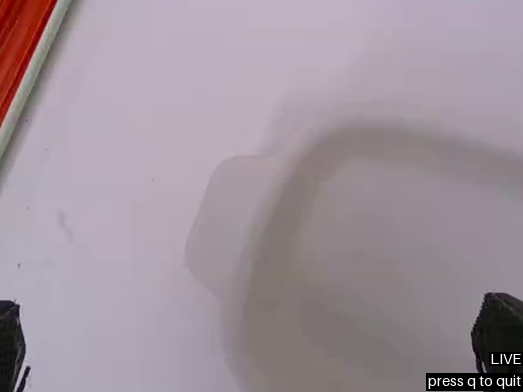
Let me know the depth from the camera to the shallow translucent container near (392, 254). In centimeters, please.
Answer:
22.8 cm
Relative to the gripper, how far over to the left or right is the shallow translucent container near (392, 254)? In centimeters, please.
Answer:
Right: 6.8 cm
